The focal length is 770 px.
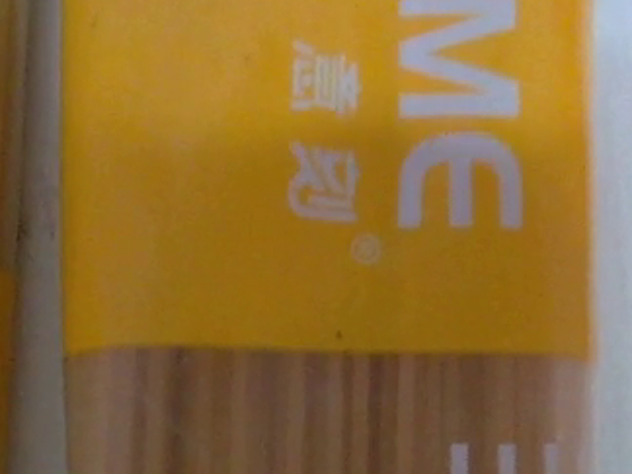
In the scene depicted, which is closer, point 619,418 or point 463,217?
point 463,217

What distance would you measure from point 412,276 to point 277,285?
0.016m

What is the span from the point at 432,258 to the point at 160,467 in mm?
39

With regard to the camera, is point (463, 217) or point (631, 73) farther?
point (631, 73)

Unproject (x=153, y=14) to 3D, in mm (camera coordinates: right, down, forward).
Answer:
(-19, -26, 92)

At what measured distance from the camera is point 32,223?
124mm

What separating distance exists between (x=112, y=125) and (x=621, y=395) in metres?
0.090

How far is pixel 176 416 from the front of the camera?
0.285ft

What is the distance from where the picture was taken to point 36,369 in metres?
0.119

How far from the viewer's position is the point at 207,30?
0.092 meters

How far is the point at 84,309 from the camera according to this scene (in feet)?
0.299

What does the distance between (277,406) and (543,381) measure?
31mm

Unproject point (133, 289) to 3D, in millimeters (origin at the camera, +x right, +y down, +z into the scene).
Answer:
(-21, 6, 89)

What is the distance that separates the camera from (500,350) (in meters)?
0.087

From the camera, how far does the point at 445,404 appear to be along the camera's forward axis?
86mm

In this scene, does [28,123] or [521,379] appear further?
[28,123]

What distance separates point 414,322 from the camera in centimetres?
8.7

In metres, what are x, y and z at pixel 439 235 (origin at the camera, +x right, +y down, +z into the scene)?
(0.014, 0.000, 0.089)

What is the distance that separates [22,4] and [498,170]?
8.2 centimetres

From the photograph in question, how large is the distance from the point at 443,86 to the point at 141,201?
0.123 feet

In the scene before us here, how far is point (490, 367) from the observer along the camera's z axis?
0.087 m
